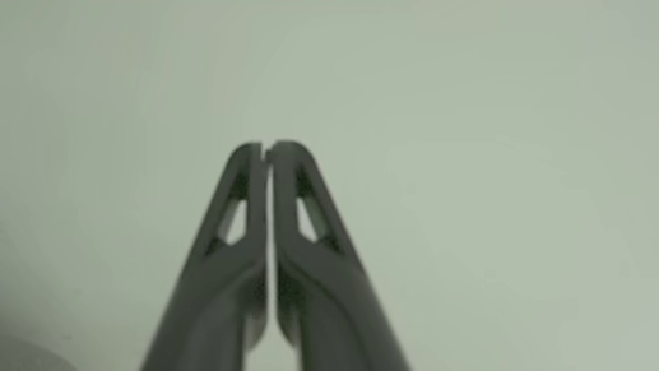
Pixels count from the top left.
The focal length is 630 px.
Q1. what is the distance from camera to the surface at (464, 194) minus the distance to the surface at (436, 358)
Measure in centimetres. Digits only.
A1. -18.3

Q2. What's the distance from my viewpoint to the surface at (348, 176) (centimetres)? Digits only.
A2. 68.8

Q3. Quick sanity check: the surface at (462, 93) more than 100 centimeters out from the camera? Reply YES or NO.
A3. NO.

